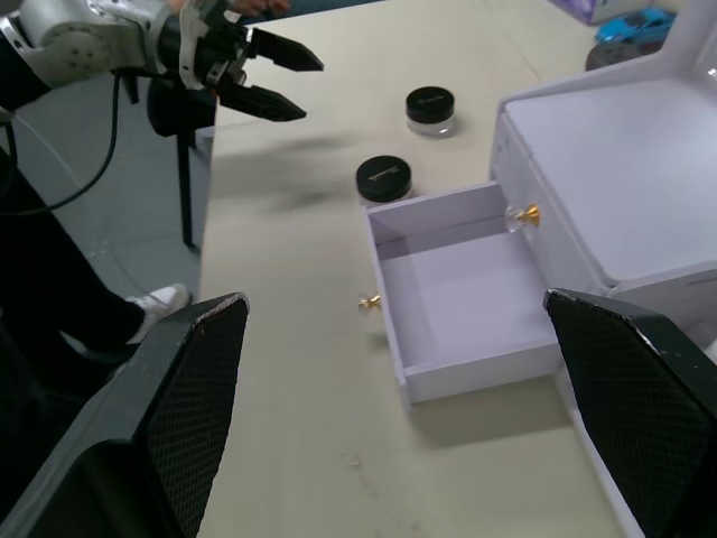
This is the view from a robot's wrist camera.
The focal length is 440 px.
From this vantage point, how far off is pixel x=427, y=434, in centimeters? Pixel x=427, y=434 sits about 29.0 centimeters away.
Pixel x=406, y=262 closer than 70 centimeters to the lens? Yep.
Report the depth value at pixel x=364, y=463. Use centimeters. It's roughly 28.4 centimeters from the lens.
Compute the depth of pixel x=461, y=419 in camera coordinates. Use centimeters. Approximately 29.3 centimeters.
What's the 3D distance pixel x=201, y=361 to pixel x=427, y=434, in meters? Approximately 0.246 meters.
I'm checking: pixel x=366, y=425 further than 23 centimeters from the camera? Yep.
